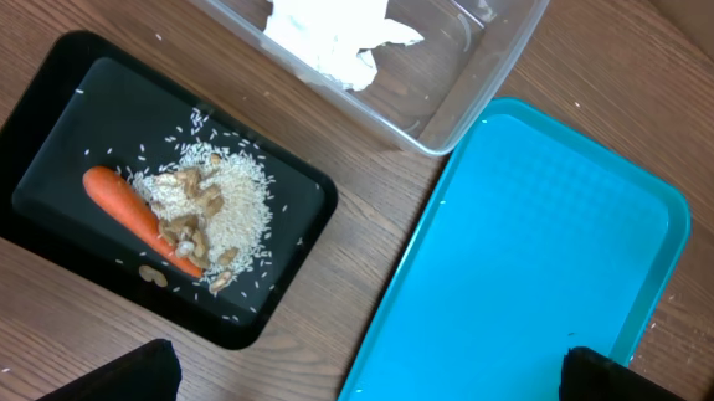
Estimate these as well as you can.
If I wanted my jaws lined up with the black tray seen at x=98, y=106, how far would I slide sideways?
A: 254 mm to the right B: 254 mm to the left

B: 254 mm to the left

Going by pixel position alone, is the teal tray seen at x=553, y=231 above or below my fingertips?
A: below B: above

B: above

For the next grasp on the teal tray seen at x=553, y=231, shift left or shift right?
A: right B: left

A: right

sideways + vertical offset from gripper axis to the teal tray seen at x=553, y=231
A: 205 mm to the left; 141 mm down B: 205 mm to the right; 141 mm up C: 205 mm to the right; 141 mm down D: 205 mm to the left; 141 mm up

C: 205 mm to the right; 141 mm down

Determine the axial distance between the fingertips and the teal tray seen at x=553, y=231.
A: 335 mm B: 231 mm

A: 335 mm

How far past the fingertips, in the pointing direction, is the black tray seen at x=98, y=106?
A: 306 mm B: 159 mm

A: 306 mm

